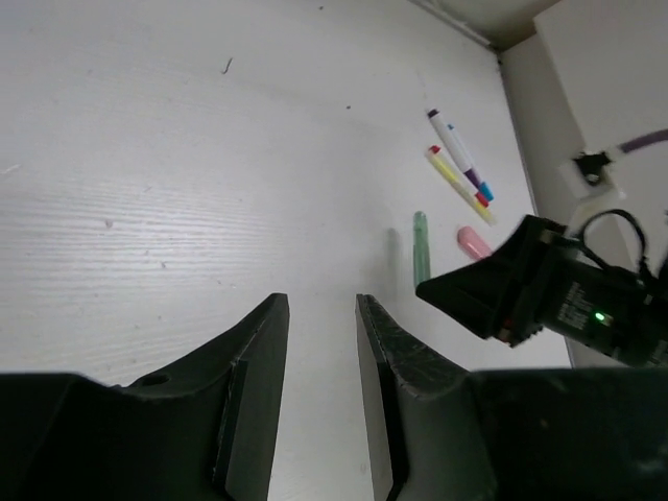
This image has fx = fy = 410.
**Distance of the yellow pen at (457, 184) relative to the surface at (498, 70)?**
It's about 33.3cm.

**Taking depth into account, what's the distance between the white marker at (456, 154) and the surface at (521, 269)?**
They're about 28.3cm apart.

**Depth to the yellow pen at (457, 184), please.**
Maybe 52.3cm.

